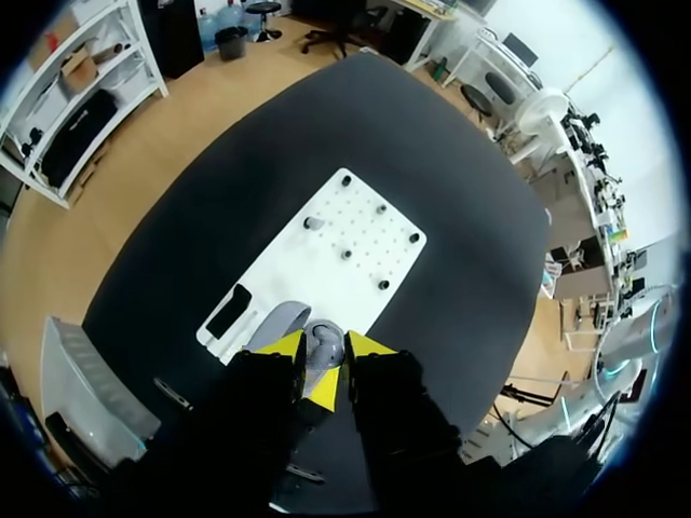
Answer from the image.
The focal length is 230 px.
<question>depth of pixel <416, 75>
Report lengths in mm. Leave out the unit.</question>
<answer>1649</answer>
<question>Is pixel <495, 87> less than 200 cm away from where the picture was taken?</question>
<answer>yes</answer>
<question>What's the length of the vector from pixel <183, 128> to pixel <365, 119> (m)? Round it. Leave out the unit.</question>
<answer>1.35</answer>
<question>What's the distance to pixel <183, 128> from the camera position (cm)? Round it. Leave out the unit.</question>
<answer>106</answer>
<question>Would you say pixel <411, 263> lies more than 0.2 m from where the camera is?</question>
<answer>yes</answer>
